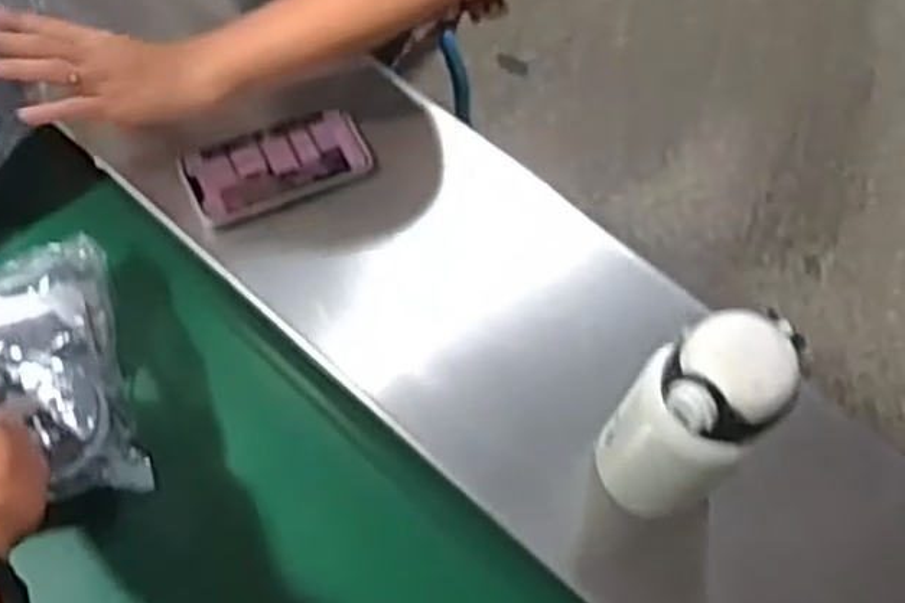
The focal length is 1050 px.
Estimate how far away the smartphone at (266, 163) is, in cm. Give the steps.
Edge pixels: (191, 197), (365, 138)
Real size parallel to the image plane ~ 15.1 cm
Apparent size = sqrt((365 - 191)**2 + (197 - 138)**2) = 184 px
Depth = focal length * real size / apparent size = 1050 * 15.1 / 184 = 86.2 cm
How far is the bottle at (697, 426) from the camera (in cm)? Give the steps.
Edge pixels: (786, 319), (609, 499)
Real size parallel to the image plane ~ 15.9 cm
Apparent size = sqrt((786 - 609)**2 + (499 - 319)**2) = 252 px
Depth = focal length * real size / apparent size = 1050 * 15.9 / 252 = 66.2 cm
